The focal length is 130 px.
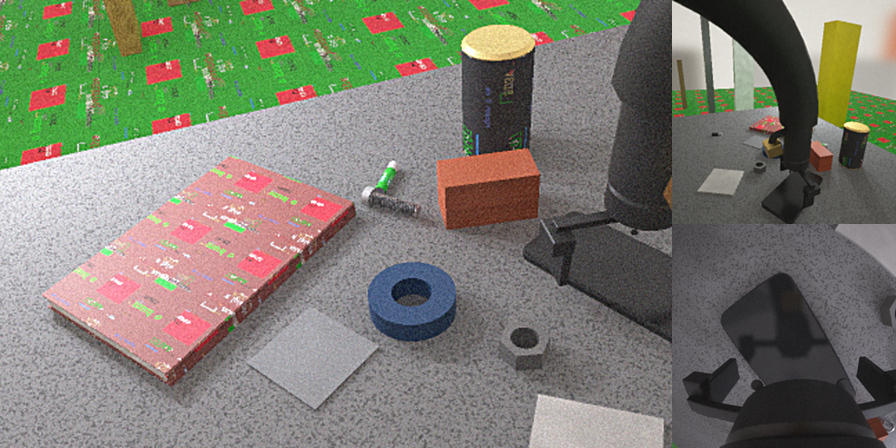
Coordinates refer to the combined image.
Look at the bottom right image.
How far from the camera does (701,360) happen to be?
0.433 feet

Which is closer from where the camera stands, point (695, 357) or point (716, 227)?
point (716, 227)

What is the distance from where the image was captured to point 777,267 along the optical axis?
10.4cm

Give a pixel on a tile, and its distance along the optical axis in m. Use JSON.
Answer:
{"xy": [878, 242], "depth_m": 0.084}

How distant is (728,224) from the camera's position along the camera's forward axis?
93mm

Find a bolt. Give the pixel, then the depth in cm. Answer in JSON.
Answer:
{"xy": [887, 425], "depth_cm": 13.3}

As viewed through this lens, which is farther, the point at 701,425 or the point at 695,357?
the point at 701,425

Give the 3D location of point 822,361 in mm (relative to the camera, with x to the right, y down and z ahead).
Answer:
(35, 23, 114)

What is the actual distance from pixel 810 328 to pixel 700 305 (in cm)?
11.4

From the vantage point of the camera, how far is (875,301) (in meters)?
0.104

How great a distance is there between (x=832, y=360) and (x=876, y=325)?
6.0 cm

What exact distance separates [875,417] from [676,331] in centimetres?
29.8

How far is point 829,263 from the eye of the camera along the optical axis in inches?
3.90

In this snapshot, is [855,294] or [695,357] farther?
[695,357]

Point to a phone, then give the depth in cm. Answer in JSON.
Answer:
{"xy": [782, 335], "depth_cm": 11.0}

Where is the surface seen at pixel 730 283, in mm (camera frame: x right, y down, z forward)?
(-51, -49, 109)

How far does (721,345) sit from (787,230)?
13.0 cm

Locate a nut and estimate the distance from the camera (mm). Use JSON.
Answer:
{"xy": [890, 311], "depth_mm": 89}

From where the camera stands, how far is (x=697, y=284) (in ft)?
0.363

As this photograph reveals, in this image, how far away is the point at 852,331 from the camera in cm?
11.3

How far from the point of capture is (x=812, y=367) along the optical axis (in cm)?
11.6
